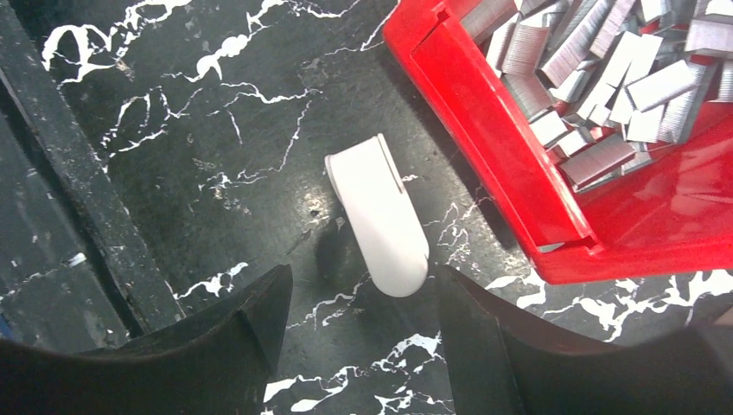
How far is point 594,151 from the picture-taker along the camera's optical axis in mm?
161

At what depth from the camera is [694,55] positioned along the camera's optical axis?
15.4cm

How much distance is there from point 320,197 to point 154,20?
0.116 metres

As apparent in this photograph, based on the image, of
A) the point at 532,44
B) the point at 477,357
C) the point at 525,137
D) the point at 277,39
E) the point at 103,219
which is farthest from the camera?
the point at 103,219

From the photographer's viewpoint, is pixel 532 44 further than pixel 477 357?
Yes

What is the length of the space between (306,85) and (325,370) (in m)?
0.143

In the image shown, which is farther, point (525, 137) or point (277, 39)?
point (277, 39)

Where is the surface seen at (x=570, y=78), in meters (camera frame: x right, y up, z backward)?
(0.085, 0.056, -0.156)

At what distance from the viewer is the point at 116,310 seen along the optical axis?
20.4 centimetres

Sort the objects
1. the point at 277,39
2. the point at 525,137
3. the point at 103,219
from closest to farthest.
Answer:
the point at 525,137
the point at 277,39
the point at 103,219

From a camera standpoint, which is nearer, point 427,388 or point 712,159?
point 712,159

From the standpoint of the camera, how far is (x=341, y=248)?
0.604 ft

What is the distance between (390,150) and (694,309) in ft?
0.528

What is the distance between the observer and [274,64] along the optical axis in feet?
0.576

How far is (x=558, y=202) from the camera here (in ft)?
0.426

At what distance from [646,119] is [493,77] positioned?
0.257 feet

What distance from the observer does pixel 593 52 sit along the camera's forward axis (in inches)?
5.77

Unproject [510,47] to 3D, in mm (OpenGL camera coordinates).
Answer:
(58, 66, -151)

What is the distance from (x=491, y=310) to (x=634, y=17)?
0.151 m

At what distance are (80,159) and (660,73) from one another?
27.1 cm

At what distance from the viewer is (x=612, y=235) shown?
0.131 m

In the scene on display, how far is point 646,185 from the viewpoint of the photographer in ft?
0.492

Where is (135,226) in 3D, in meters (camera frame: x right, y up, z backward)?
(-0.119, -0.008, -0.192)
